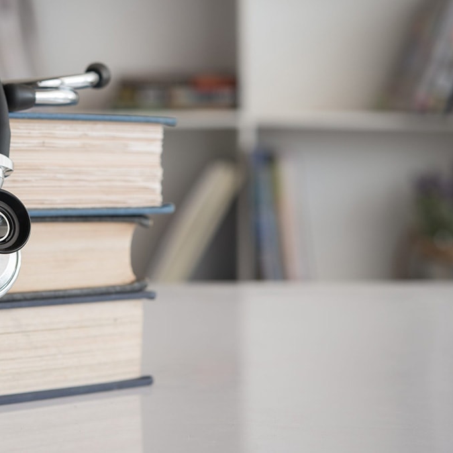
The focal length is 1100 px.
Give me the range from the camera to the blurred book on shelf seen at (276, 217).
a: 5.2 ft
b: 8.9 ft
a
